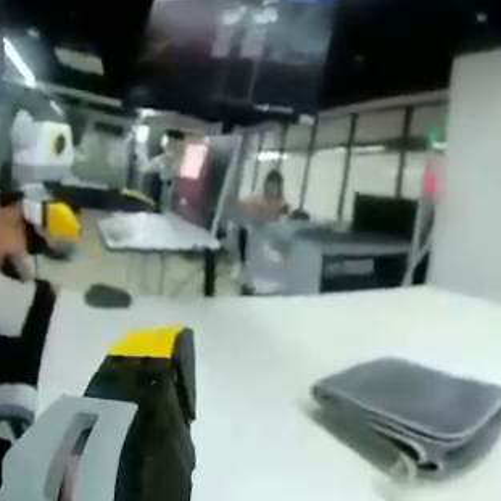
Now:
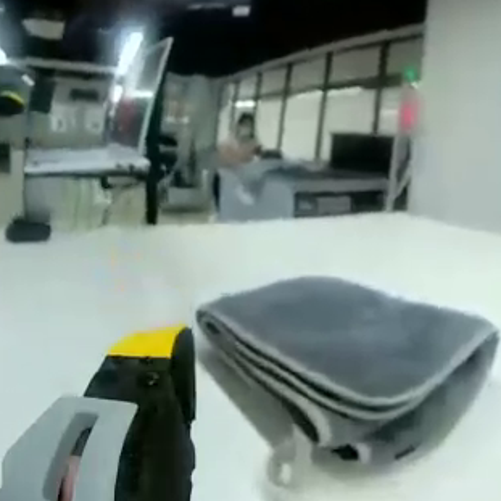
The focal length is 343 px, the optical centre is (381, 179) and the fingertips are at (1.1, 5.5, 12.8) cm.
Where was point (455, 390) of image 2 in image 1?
[489, 433]
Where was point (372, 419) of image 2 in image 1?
[444, 446]
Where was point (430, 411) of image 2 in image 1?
[473, 446]
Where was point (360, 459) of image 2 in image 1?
[437, 471]
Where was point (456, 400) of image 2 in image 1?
[488, 440]
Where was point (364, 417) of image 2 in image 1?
[439, 445]
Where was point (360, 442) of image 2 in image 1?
[439, 460]
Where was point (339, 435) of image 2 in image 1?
[428, 455]
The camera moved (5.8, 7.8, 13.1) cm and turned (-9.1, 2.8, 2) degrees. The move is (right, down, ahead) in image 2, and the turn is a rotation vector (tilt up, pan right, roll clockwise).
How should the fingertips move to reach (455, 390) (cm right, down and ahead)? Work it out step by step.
Match in image 1: (489, 433)
Lens distortion: too large to triangulate
Depth ≈ 20.4 cm
Right of the camera ≈ 5.2 cm
Down from the camera ≈ 14.9 cm
Offset = (right, down, depth) − fingertips = (5.2, 14.9, 20.4) − (1.1, 5.5, 12.8) = (4.1, 9.4, 7.6) cm
Between the fingers? no
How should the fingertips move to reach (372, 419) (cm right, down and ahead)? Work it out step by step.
Match in image 1: (444, 446)
Lens distortion: too large to triangulate
Depth ≈ 14.5 cm
Right of the camera ≈ -0.5 cm
Down from the camera ≈ 12.4 cm
Offset = (right, down, depth) − fingertips = (-0.5, 12.4, 14.5) − (1.1, 5.5, 12.8) = (-1.6, 6.9, 1.7) cm
Between the fingers? no
